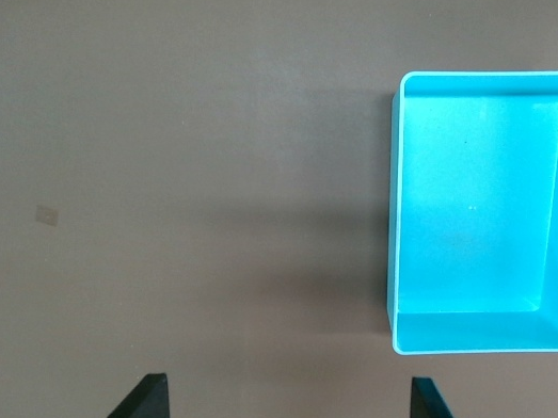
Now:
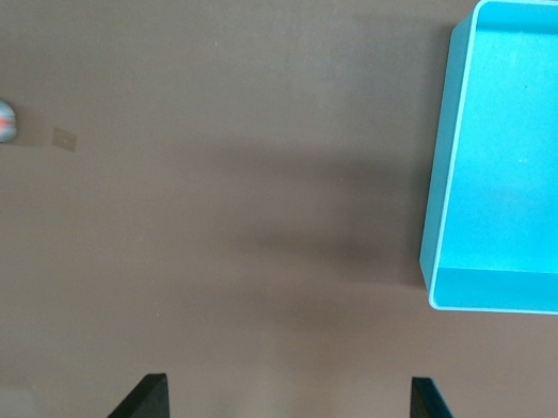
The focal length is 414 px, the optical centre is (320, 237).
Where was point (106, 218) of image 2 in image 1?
[85, 286]
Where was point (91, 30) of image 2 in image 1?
[70, 118]
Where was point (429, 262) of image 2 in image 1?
[391, 309]
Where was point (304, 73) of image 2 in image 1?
[263, 143]
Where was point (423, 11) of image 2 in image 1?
[365, 83]
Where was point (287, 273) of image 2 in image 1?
[261, 329]
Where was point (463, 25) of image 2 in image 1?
[397, 93]
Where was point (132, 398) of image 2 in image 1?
on the gripper
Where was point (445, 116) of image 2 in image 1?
[392, 173]
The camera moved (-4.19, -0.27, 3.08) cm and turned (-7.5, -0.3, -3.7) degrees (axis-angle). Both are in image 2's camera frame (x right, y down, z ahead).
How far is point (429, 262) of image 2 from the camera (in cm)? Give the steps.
Same point in image 1: (391, 309)
Lens distortion: small
With the camera's turn undone = (391, 309) rotated by (7.5, 0.3, 3.7) degrees = (389, 259)
Parallax in x = 389 - 429 = -40 px
Pixels from centre = 389 - 320 = 69 px
Depth = (focal length * move right - pixels from centre * move ahead) / parallax = (414 * (-4.19) - 69 * 3.08) / (-40) = (-1734.66 - 212.52) / (-40) = -1947.18 / (-40) = 48.7 cm
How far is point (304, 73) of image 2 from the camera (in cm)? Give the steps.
Same point in image 1: (263, 143)
Lens distortion: small
With the camera's turn undone = (263, 143) rotated by (7.5, 0.3, 3.7) degrees = (271, 80)
Parallax in x = 271 - 304 = -33 px
Pixels from centre = 271 - 320 = -49 px
Depth = (focal length * move right - pixels from centre * move ahead) / parallax = (414 * (-4.19) - (-49) * 3.08) / (-33) = (-1734.66 - (-150.92)) / (-33) = -1583.74 / (-33) = 48.0 cm
